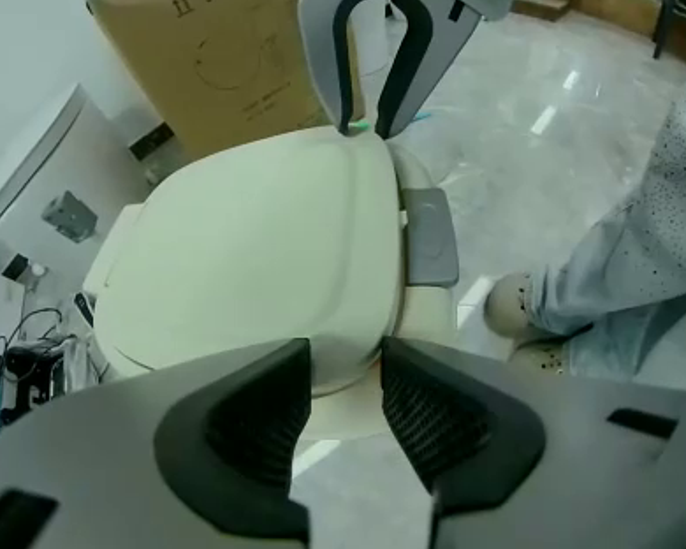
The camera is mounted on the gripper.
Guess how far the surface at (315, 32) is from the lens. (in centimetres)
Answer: It's roughly 10.9 cm from the lens.
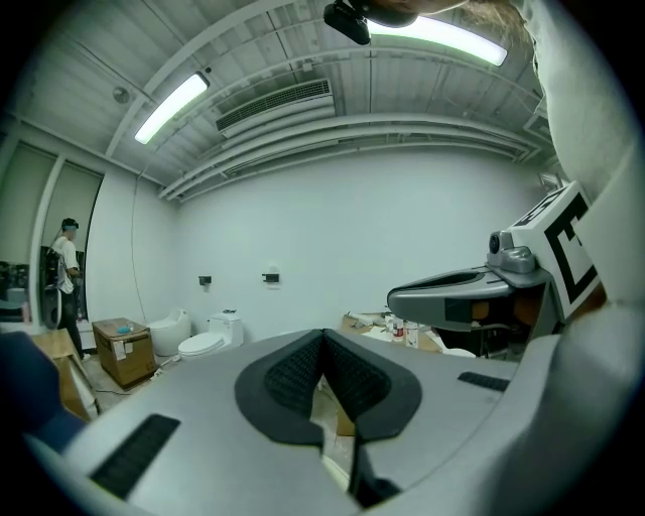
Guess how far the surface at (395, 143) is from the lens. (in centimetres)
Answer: It's roughly 157.6 cm from the lens.
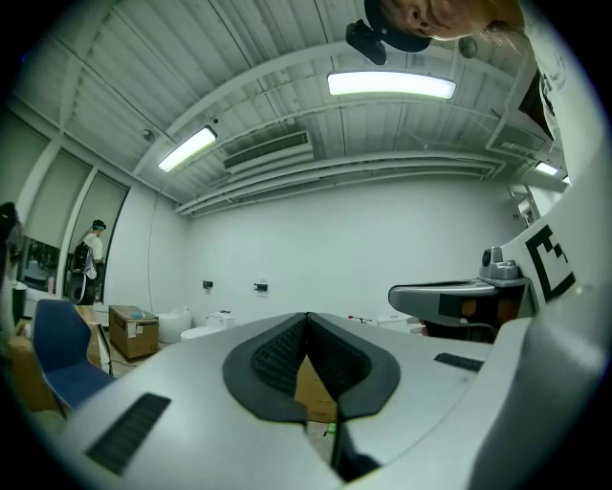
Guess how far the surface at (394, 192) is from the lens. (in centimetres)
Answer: It's roughly 189.9 cm from the lens.
